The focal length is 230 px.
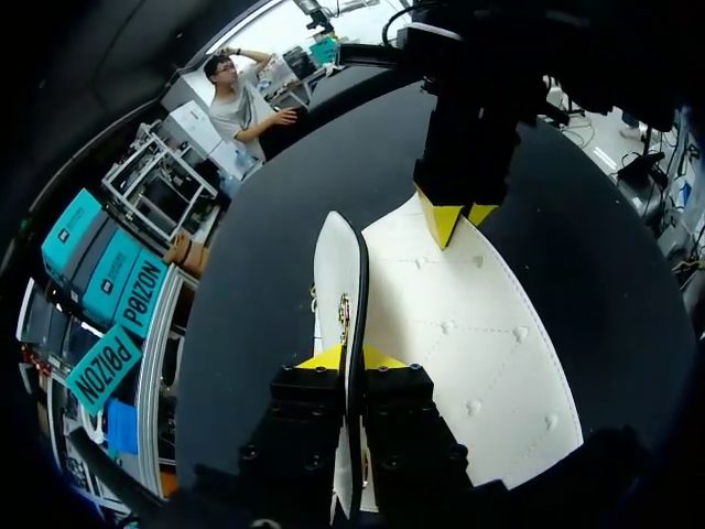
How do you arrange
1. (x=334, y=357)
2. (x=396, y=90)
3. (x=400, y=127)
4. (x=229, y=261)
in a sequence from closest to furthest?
(x=334, y=357), (x=400, y=127), (x=229, y=261), (x=396, y=90)

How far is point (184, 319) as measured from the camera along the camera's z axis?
117.6cm

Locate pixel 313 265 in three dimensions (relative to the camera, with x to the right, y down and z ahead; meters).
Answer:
(-0.044, 0.003, 0.264)

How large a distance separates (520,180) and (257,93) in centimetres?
155.4

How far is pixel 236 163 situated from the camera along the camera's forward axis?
11.839 ft

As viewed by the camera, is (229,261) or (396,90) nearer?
(229,261)

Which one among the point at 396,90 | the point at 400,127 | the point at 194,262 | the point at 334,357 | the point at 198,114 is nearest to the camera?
the point at 334,357

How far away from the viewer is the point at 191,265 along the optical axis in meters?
0.83

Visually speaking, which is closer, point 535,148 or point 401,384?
point 401,384

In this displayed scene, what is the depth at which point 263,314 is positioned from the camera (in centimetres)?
26.4

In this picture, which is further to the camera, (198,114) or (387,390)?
(198,114)

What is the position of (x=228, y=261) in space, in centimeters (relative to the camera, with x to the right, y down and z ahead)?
(-23.4, 0.0, 39.8)

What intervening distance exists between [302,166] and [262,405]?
1.413 feet

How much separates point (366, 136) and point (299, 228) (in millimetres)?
221

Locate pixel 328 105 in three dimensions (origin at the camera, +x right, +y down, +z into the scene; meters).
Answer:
(-0.096, -0.638, 0.793)

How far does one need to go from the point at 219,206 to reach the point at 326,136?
340.5cm

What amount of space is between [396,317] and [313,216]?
21.7 cm

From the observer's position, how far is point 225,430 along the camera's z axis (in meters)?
0.19

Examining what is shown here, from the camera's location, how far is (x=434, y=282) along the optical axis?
14.1 cm

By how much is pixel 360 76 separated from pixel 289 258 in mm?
979

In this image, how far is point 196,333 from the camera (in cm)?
33.5

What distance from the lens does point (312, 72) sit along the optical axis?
10.437 ft

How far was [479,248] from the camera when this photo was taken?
4.75 inches
